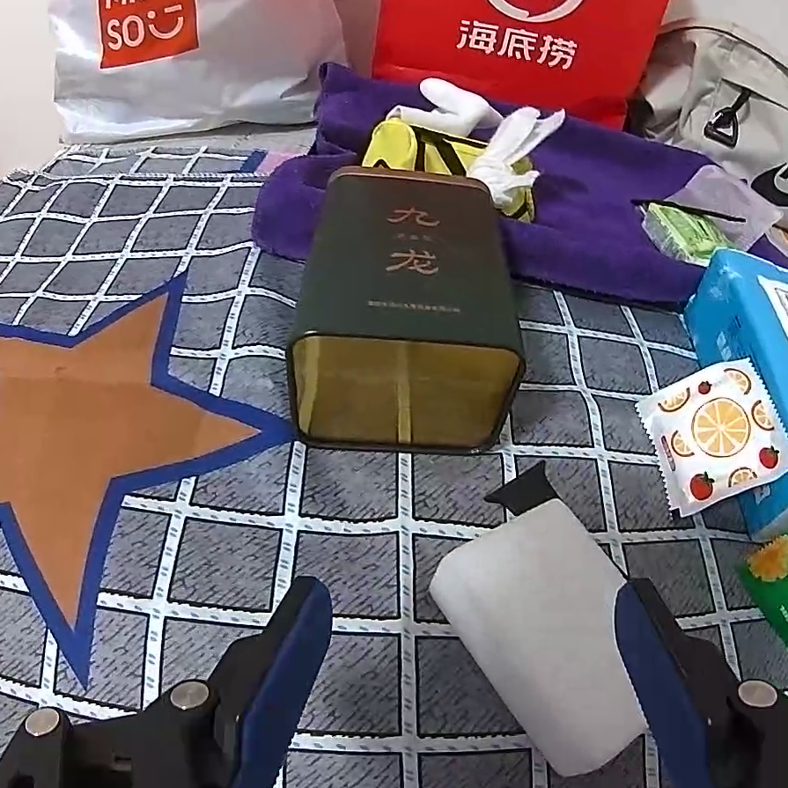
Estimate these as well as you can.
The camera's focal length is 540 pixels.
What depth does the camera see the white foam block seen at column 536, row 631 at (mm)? 152mm
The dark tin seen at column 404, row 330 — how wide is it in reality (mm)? 75mm
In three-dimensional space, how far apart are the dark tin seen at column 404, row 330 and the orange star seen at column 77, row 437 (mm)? 147mm
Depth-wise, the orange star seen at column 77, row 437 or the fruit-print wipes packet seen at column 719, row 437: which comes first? The orange star
